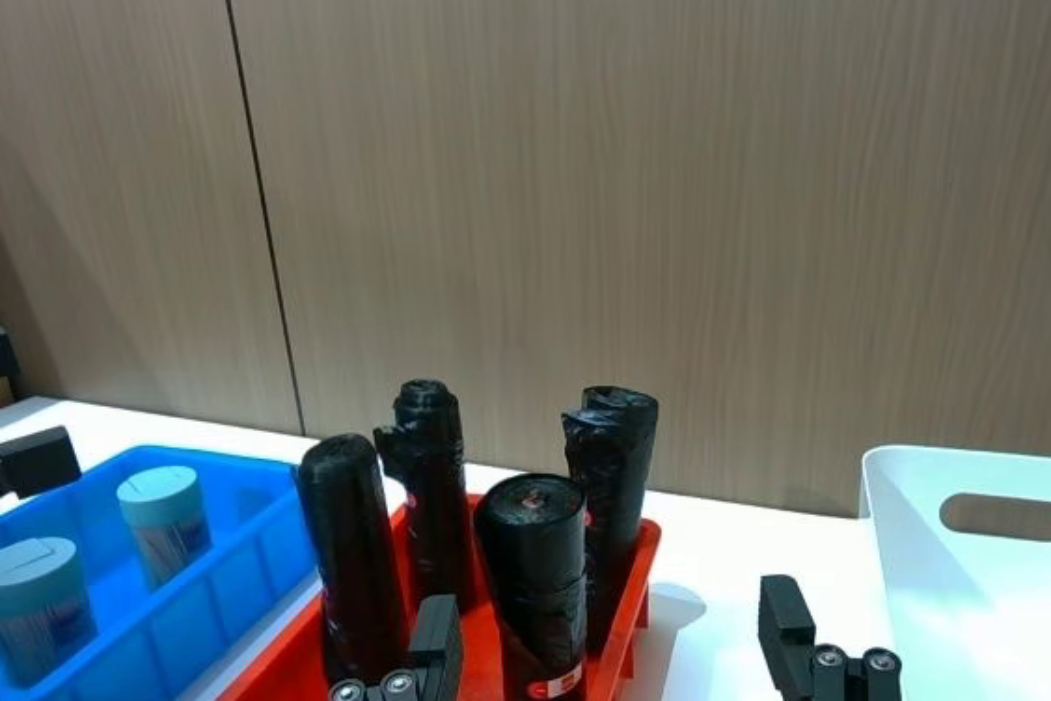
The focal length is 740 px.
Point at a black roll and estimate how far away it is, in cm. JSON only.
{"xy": [338, 478], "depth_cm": 35.9}
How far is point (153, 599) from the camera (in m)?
0.409
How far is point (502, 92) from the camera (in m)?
0.579
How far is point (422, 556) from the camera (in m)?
0.478
